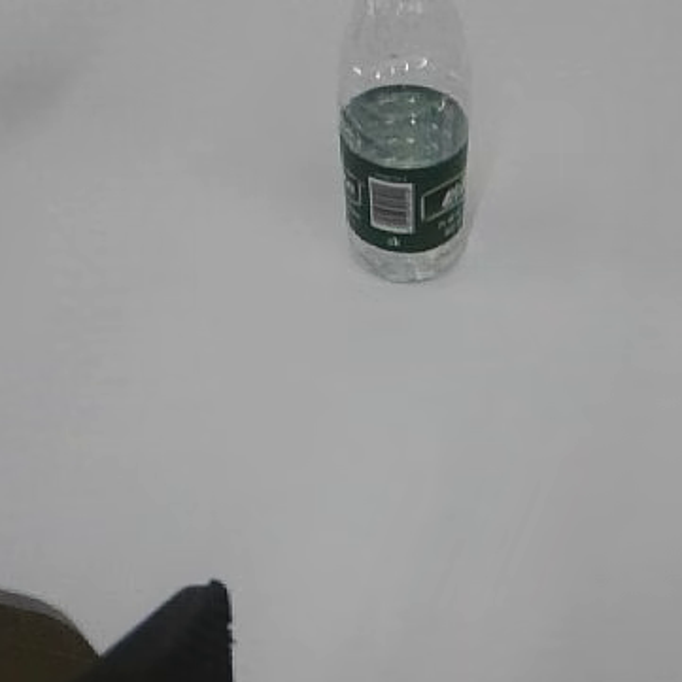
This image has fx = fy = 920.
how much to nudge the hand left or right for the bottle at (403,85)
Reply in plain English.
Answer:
Laterally, the bottle at (403,85) lies away from the gripper tips by 1.9cm left.
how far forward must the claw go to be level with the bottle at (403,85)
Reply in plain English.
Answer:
The along-axis distance from the fingertips to the bottle at (403,85) works out to 30.5cm.
